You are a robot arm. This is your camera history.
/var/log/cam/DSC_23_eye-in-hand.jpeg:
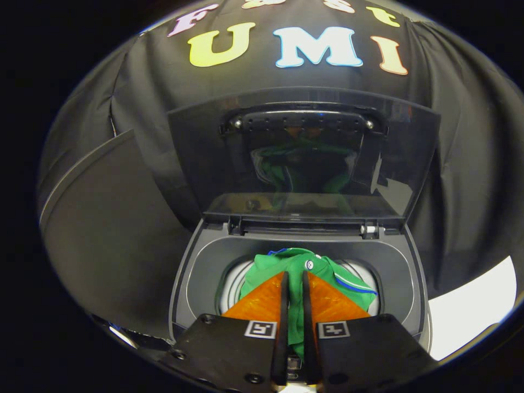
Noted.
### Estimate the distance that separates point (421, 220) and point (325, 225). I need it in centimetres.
84.7 cm

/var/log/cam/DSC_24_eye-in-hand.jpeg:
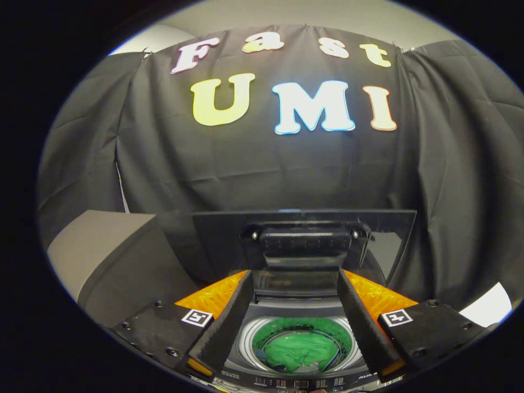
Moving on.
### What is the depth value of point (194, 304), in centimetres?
8.5 cm

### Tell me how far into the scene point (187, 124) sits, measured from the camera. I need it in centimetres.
77.6 cm

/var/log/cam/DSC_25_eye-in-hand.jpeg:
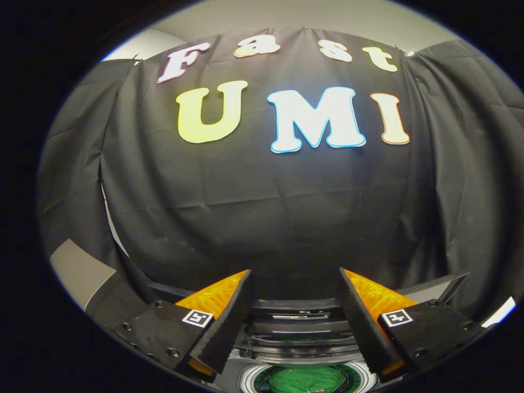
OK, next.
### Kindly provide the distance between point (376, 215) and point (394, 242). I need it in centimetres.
23.3 cm

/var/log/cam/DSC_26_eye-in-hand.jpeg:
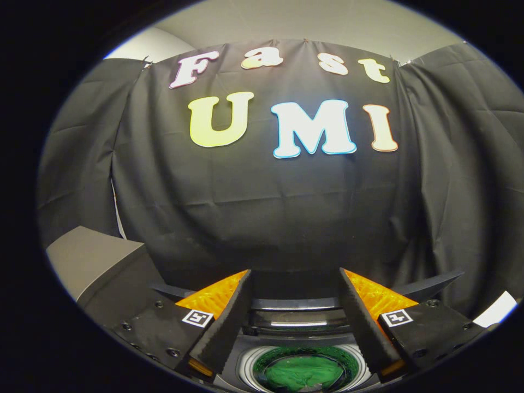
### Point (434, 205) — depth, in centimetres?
51.3 cm

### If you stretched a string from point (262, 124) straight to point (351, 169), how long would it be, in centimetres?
47.0 cm

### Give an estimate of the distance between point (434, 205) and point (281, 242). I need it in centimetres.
75.2 cm

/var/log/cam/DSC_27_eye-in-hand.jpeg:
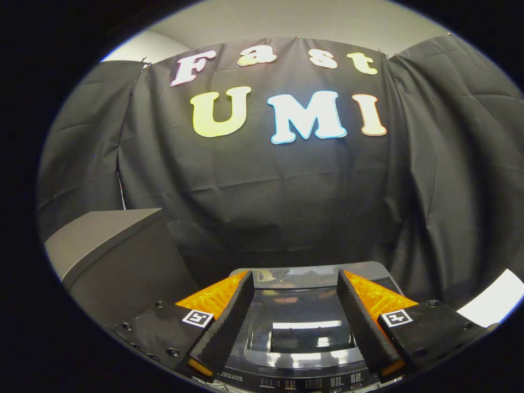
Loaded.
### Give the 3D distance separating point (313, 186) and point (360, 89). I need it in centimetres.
72.3 cm

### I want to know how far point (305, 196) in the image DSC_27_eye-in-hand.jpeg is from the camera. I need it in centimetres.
84.1 cm

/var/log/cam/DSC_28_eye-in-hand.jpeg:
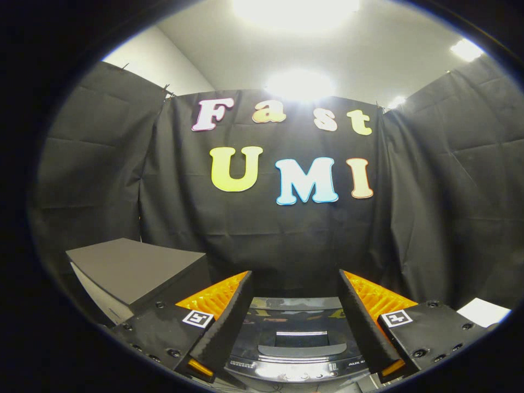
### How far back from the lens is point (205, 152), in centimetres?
110.0 cm

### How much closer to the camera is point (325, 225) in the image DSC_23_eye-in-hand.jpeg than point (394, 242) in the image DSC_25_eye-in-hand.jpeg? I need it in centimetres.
42.8 cm

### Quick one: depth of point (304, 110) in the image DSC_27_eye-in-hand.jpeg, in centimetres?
77.7 cm

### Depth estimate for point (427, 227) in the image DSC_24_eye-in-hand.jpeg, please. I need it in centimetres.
55.0 cm

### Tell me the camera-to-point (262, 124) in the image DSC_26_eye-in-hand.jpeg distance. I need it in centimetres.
76.3 cm

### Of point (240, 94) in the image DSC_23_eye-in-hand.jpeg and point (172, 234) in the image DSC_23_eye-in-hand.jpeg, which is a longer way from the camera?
Point (172, 234) in the image DSC_23_eye-in-hand.jpeg

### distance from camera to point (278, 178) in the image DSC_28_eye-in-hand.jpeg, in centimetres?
106.5 cm

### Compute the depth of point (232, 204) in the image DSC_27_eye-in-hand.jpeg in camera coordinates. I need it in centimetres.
87.5 cm

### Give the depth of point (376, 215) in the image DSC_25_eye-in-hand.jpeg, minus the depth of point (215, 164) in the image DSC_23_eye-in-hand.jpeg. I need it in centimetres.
42.1 cm

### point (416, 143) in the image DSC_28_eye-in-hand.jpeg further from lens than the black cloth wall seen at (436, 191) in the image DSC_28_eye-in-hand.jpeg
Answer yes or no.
Yes

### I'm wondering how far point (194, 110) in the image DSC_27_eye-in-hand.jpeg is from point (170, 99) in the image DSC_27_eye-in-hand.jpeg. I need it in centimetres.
21.0 cm

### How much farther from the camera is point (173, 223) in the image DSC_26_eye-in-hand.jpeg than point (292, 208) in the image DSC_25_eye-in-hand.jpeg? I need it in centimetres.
14.2 cm

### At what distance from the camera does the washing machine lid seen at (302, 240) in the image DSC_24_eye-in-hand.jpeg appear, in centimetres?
22.2 cm

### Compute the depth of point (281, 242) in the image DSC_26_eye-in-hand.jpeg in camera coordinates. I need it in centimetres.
79.3 cm

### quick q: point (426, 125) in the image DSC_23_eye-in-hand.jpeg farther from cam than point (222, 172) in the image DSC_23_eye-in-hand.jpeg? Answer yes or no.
No

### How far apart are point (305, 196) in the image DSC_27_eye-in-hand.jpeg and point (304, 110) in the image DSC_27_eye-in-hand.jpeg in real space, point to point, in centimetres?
49.6 cm

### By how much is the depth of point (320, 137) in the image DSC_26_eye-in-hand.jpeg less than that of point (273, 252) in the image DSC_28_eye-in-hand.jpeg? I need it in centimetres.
25.8 cm

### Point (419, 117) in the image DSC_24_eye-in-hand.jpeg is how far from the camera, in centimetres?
55.3 cm

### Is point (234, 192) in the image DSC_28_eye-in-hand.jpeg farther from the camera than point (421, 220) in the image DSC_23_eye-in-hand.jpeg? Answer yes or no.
Yes

